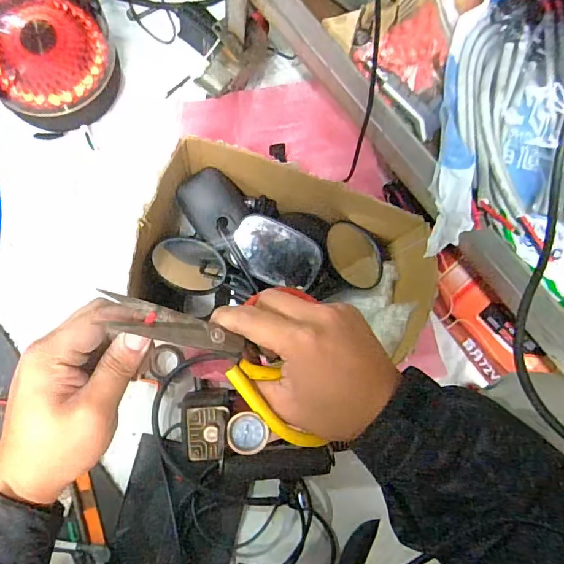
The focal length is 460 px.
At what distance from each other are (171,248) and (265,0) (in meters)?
0.344

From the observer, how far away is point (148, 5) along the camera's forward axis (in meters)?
0.819

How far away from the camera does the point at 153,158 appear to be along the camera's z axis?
76.5 cm

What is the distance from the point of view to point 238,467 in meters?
0.701

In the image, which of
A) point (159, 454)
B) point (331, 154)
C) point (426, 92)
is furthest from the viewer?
point (331, 154)

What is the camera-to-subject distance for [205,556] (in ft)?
2.190

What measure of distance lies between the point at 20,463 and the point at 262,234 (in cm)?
42.6

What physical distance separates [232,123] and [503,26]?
39.3 cm

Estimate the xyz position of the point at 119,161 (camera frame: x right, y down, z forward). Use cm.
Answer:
(-27.3, -20.1, 76.2)

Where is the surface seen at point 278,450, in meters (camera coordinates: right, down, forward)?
(-0.007, 0.262, 0.702)

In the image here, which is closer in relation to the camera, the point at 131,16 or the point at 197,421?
the point at 197,421

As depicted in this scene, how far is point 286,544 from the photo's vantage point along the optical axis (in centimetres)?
68.0

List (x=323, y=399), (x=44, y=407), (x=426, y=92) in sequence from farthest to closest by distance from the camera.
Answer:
(x=426, y=92) → (x=323, y=399) → (x=44, y=407)

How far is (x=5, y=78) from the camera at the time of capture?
2.231 feet

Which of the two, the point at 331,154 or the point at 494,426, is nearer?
the point at 494,426

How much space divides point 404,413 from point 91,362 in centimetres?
21.0

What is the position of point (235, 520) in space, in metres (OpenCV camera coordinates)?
(-0.072, 0.369, 0.689)

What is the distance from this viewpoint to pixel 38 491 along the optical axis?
0.270m

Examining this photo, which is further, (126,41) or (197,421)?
(126,41)

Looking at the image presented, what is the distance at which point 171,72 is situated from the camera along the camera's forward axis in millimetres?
802

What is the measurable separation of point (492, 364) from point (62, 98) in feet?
2.613

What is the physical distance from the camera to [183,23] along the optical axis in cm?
80.2

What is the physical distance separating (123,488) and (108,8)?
0.803 metres
